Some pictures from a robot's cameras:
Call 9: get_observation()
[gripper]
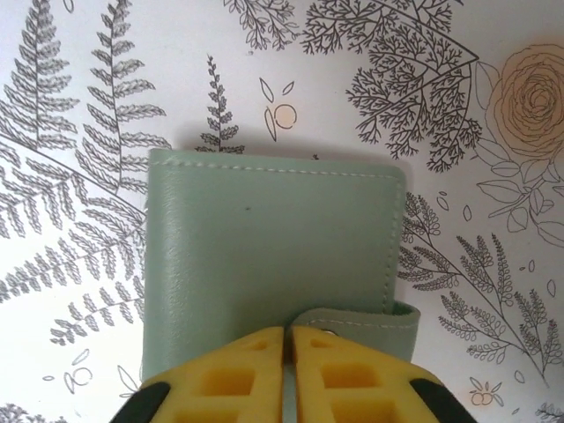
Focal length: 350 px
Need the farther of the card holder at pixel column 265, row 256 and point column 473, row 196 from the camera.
That would be point column 473, row 196.
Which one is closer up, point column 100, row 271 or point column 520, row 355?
point column 100, row 271
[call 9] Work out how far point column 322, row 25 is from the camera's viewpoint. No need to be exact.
Its depth is about 105 mm.
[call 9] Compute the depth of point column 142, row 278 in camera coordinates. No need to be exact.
107 mm.
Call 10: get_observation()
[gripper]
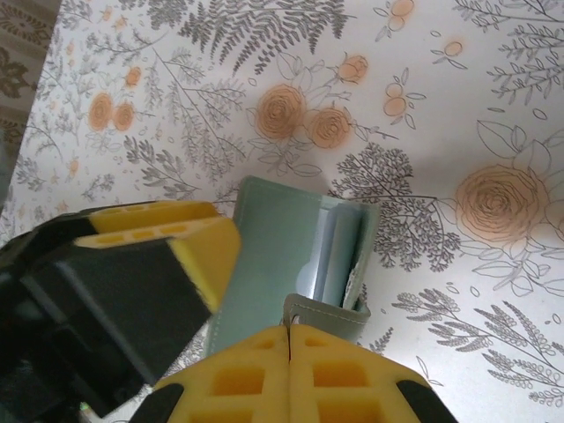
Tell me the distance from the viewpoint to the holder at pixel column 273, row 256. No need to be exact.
Around 178 mm.
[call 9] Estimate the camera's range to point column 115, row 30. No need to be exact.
I'd say 97 mm.
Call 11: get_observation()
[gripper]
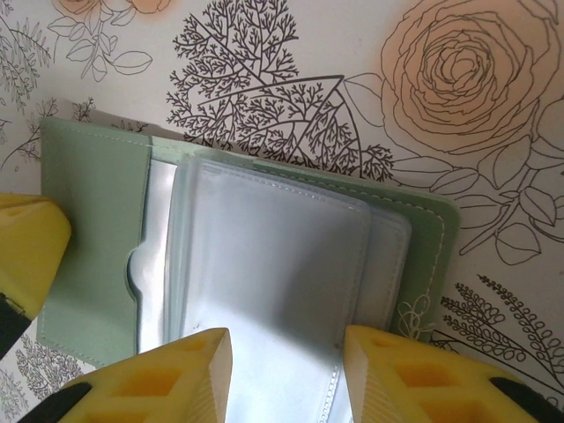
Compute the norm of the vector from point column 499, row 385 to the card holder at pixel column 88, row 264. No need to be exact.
About 146 mm apart.
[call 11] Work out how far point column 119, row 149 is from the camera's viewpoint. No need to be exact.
That's 127 mm.
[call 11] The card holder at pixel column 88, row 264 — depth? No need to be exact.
Roughly 143 mm from the viewpoint.
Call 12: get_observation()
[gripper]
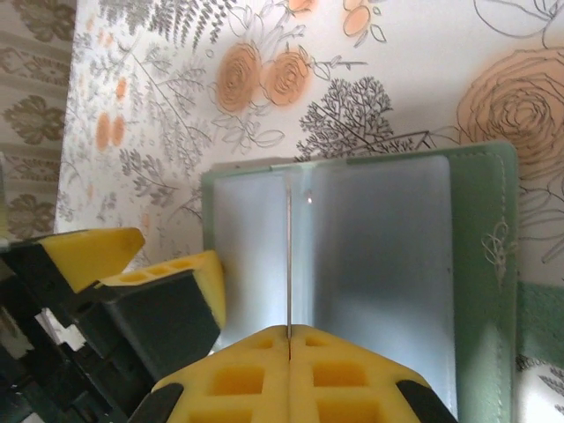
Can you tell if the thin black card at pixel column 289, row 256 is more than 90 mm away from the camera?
Yes.
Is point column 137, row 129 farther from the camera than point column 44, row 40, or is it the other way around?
Point column 44, row 40.
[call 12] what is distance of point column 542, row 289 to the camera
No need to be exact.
About 98 mm.
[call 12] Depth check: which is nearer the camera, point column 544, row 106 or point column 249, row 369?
It's point column 249, row 369.
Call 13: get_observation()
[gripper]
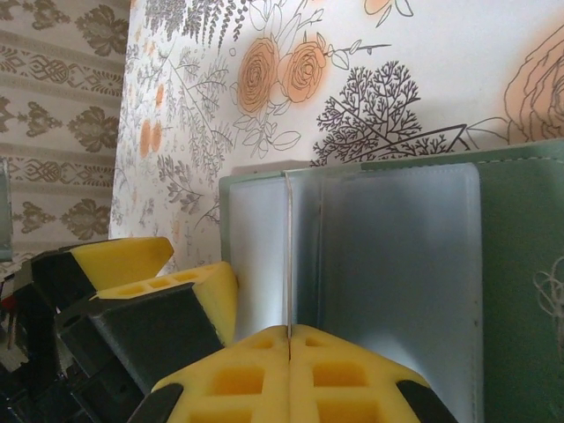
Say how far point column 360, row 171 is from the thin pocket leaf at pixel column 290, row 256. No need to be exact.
I'd say 41 mm.
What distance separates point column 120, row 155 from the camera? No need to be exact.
I'd estimate 450 mm.
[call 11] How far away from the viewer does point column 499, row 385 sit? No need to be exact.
Close to 61 mm.
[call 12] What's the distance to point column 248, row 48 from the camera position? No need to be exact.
Looks like 191 mm.
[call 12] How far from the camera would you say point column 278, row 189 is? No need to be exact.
165 mm, roughly.
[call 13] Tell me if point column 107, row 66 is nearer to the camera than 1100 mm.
Yes.
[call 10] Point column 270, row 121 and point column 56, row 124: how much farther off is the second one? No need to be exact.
I'd say 144 mm.
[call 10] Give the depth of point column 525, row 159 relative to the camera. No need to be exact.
Around 169 mm.
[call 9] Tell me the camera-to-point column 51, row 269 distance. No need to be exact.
103 mm, roughly.
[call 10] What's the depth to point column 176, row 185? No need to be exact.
Estimated at 288 mm.
